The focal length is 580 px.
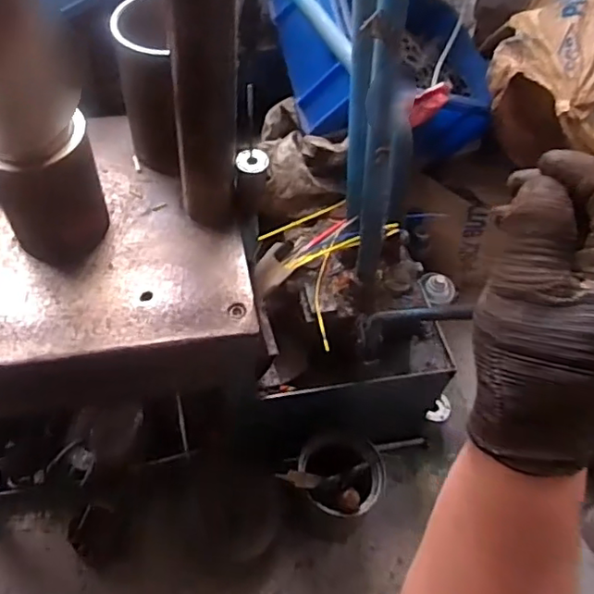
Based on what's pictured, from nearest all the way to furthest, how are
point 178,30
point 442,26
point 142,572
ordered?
1. point 178,30
2. point 142,572
3. point 442,26

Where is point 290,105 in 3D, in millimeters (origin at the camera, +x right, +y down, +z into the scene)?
(-13, -301, 893)

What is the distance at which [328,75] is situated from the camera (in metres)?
0.830

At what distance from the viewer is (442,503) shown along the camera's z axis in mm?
355

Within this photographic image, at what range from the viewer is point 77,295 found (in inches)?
24.90

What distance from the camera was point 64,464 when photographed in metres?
0.916

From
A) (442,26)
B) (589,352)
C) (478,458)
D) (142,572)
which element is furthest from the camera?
(442,26)

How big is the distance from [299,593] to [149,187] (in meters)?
0.656

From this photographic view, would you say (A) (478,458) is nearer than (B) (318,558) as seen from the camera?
Yes

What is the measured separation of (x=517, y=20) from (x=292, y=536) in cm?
88.3

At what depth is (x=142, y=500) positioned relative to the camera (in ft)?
2.932

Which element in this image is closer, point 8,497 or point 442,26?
point 8,497

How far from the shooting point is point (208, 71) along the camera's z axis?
0.541 metres

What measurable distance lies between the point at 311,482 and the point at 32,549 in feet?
1.509

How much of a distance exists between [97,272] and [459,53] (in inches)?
32.26

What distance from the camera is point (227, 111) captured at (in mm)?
592

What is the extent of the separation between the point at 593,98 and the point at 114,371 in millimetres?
852

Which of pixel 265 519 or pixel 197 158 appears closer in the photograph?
pixel 197 158

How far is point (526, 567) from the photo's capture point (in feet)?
1.033

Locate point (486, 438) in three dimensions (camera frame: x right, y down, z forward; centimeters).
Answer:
(9.1, 6.8, 30.2)

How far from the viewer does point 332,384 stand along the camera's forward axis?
2.620 ft

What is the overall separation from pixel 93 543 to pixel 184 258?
1.613 ft

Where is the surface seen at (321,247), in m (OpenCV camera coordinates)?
(0.029, -0.067, 0.771)
